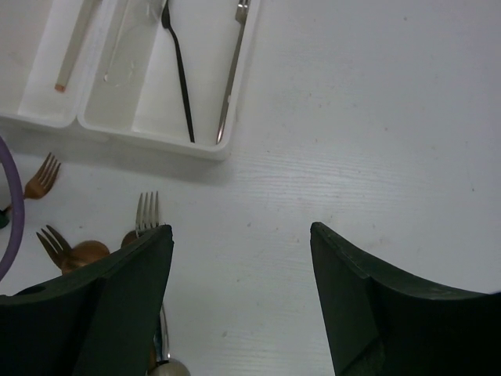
Which side should I shove the silver fork at pixel column 149, row 211 from, left or right, so it slides out of the frame across the closer side edge?
Right
Which half of a mirrored copy of this photo contains the copper fork at pixel column 42, row 182, left or right?
Right
Which direction, right or left from the camera's perspective, does the silver fork at pixel column 149, row 211 travel if someone pushes it directly away from the copper fork at pixel column 42, row 182?
Right
